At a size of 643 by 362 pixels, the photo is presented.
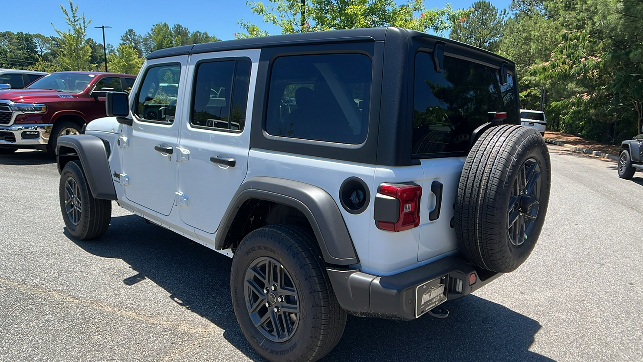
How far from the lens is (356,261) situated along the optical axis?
2411 mm

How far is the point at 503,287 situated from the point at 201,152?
2.98m

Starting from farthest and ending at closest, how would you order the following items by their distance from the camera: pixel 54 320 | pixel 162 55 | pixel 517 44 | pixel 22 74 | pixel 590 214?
pixel 517 44 > pixel 22 74 > pixel 590 214 > pixel 162 55 > pixel 54 320

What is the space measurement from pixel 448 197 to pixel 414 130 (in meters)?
0.50

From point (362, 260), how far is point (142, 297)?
220 centimetres

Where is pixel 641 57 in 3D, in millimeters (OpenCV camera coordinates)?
(9422, -3634, 13075)

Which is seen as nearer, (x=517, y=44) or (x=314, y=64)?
(x=314, y=64)

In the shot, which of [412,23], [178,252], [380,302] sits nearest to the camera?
[380,302]

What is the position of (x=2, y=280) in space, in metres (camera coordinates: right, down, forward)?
(-2.78, 0.86, 3.91)

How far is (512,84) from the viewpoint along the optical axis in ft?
11.6

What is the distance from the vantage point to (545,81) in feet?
62.8

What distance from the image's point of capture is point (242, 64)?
3131mm

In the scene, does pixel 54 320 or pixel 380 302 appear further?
pixel 54 320

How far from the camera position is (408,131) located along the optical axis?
2358 millimetres

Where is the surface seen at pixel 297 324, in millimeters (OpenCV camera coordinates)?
(-140, 839, 2605)

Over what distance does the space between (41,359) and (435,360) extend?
2.50 metres

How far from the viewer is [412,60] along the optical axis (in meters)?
2.40

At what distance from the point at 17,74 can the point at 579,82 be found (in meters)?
19.2

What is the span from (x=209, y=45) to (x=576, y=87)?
17.7 metres

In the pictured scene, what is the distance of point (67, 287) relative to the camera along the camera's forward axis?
380cm

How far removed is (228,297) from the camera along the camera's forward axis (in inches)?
148

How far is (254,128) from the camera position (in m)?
2.96

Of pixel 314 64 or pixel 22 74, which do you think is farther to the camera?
pixel 22 74
